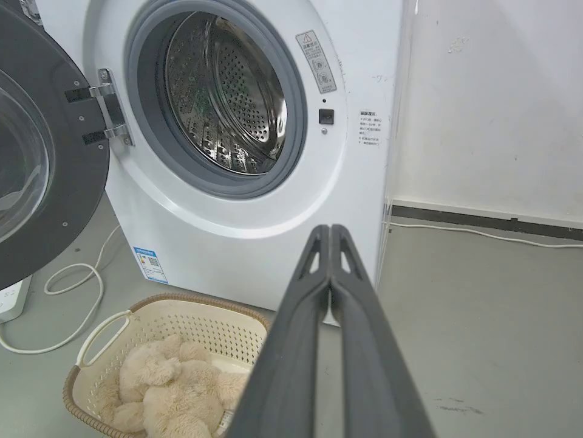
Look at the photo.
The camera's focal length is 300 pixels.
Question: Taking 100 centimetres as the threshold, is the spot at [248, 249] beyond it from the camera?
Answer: No

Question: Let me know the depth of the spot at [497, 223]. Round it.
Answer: 92 centimetres

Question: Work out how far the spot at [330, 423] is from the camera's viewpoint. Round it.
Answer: 52 centimetres

